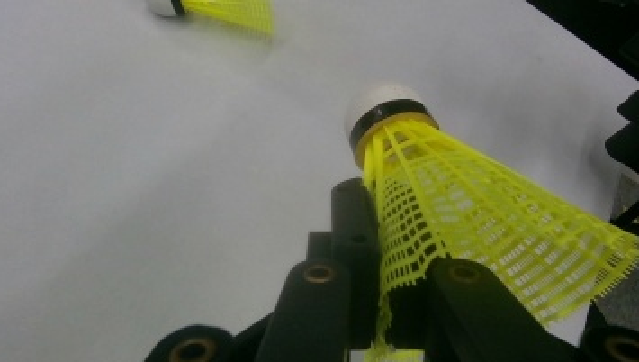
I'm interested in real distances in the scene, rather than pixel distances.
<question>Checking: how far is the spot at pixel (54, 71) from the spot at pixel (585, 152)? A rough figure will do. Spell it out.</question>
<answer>Thirty-nine centimetres</answer>
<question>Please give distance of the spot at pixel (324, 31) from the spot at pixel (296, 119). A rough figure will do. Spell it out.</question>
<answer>Nine centimetres</answer>
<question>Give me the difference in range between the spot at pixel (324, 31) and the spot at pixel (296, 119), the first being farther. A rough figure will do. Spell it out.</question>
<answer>Five centimetres</answer>
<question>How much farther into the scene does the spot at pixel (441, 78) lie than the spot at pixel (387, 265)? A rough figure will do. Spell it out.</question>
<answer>Twenty-three centimetres</answer>
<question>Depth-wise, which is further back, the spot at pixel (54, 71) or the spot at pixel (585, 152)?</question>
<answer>The spot at pixel (585, 152)</answer>
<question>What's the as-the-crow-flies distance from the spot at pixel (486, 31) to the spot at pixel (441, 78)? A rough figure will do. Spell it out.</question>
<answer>Ten centimetres</answer>
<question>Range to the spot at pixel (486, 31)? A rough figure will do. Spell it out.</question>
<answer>Thirty-seven centimetres</answer>
